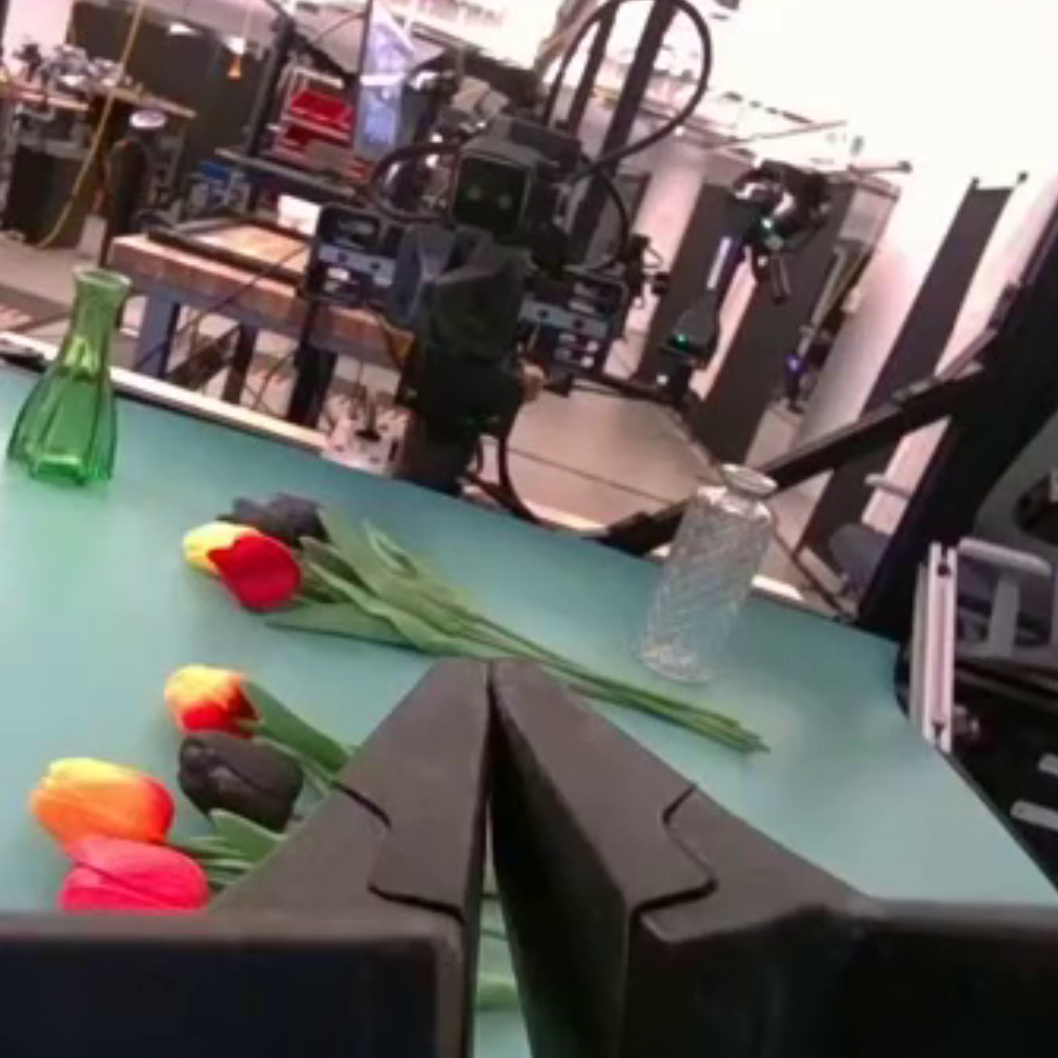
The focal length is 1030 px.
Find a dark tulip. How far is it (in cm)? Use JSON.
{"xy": [241, 778], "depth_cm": 36.1}
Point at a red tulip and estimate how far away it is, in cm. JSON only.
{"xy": [127, 876], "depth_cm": 30.0}
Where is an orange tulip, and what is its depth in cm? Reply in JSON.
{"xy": [99, 797], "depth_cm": 32.2}
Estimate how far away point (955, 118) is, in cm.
412.1
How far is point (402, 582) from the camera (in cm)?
60.4
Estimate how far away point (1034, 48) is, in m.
3.87
